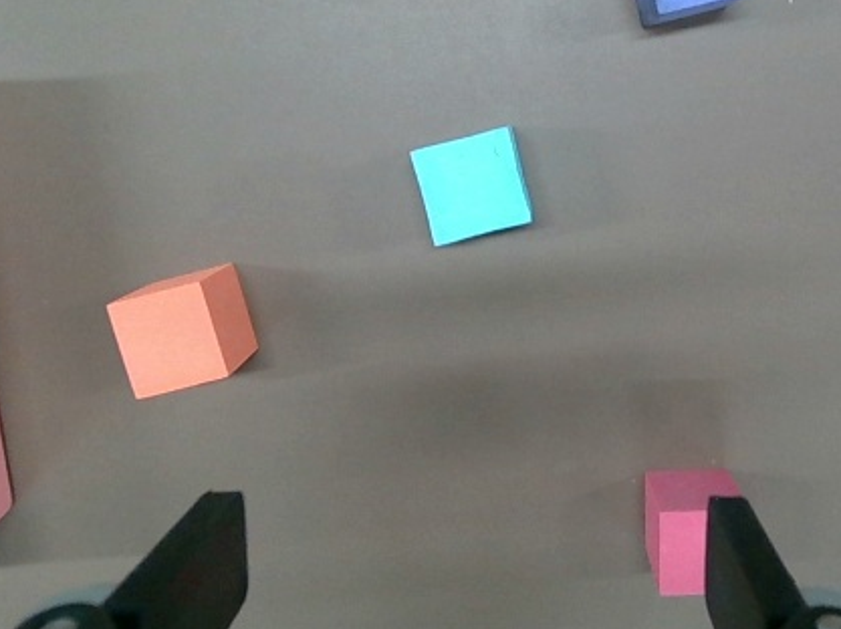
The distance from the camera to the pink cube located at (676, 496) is 52 centimetres.
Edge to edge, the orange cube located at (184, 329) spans 8 centimetres.
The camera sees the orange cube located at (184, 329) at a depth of 47 centimetres.
